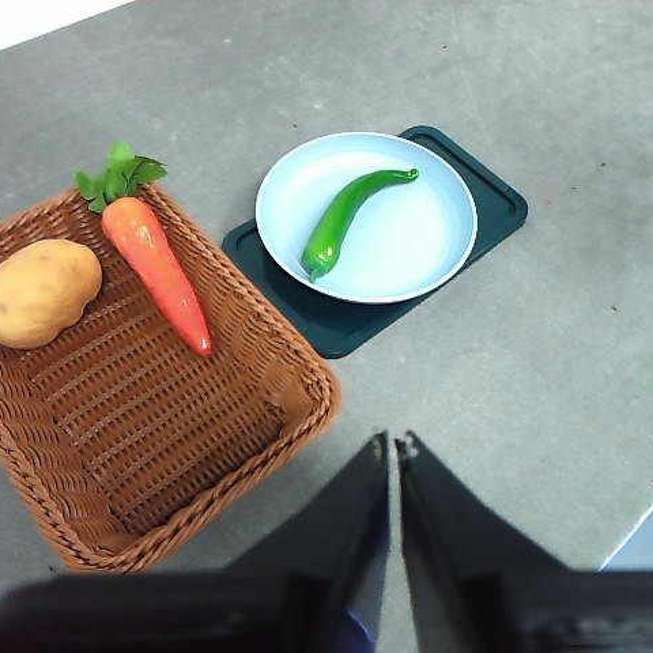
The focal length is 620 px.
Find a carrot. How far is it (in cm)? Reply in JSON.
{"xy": [157, 271], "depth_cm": 47.8}
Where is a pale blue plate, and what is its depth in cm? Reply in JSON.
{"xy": [429, 259], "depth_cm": 56.9}
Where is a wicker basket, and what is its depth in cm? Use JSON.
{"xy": [154, 448], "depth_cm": 44.3}
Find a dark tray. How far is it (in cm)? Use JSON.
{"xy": [487, 199], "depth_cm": 61.6}
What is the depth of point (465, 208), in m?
0.59
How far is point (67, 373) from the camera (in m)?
0.47
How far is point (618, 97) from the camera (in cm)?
72.4
